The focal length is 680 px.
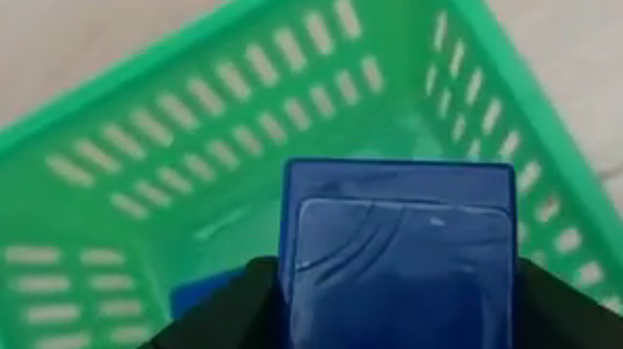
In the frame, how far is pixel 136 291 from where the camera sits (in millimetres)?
180

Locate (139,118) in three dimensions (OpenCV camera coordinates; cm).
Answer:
(-3.7, -1.2, 14.4)

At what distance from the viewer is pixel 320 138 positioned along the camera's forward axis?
0.18 metres

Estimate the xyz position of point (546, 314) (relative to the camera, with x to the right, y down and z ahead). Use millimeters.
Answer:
(29, 17, 83)

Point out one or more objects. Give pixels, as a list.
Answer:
- green mesh basket [274, 143]

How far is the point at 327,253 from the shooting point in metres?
0.09

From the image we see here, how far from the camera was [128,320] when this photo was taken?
17.3 centimetres

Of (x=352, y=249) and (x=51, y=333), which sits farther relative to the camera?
(x=51, y=333)

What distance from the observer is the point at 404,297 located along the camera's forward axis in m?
0.09

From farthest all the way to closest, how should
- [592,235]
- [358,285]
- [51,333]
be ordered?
1. [51,333]
2. [592,235]
3. [358,285]

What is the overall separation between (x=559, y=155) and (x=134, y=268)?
0.11 m

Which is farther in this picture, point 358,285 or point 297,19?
point 297,19

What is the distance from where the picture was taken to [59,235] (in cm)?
16.0

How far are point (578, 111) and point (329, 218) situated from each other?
0.348 ft

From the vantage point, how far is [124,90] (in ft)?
0.44

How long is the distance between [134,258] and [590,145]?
123 mm

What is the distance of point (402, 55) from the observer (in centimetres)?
16.5

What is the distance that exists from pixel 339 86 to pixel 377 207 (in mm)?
78
